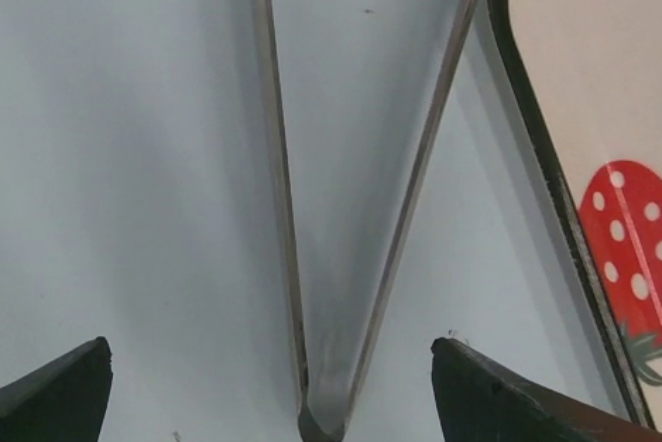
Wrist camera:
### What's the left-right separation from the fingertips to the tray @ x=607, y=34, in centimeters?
Right: 12 cm

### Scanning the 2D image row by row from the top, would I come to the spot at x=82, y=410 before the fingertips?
No

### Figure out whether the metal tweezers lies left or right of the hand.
Right

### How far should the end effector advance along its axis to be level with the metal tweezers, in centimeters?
2 cm

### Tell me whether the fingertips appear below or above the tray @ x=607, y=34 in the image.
Below

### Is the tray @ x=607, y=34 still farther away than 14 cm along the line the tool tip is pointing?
No

